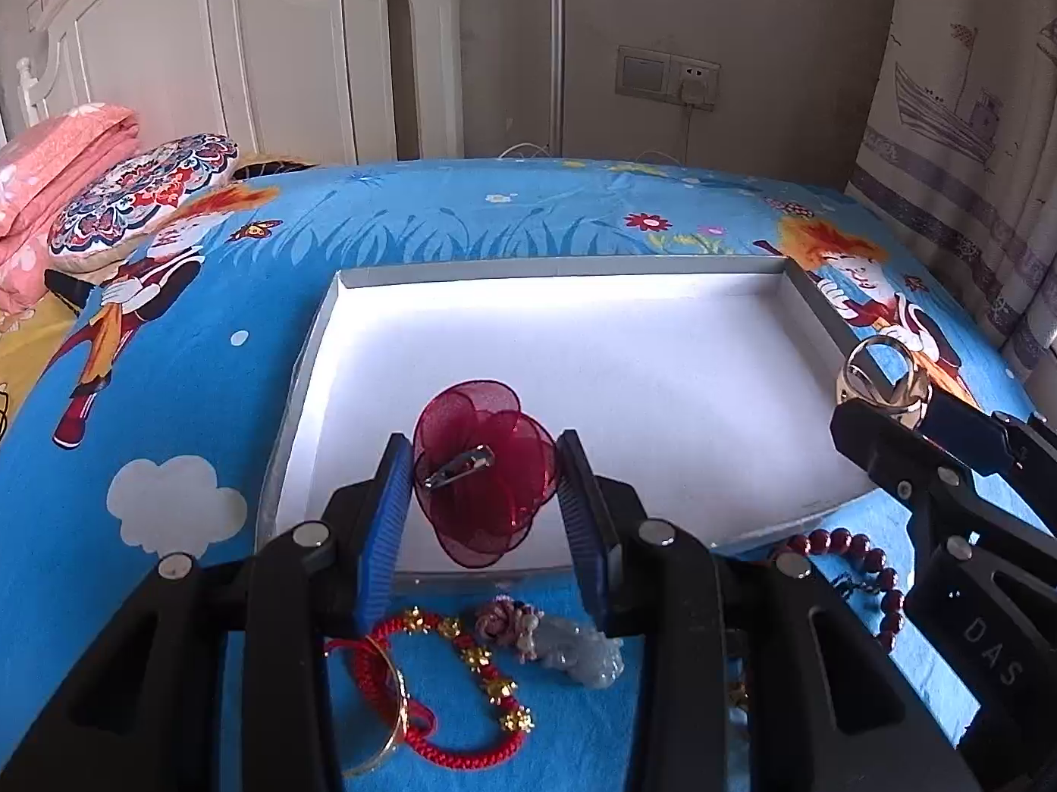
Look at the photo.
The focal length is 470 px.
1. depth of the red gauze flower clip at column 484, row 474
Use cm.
10.7 centimetres or so.
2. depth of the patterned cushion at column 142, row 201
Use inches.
Somewhere near 20.2 inches.
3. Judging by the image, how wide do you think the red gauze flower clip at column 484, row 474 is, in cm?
I'd put it at 3.7 centimetres.
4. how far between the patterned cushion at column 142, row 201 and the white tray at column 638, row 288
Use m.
Around 0.645 metres.
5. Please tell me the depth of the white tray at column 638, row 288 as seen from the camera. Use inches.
About 10.7 inches from the camera.
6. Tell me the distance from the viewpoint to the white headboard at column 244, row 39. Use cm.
70.0 centimetres from the camera.
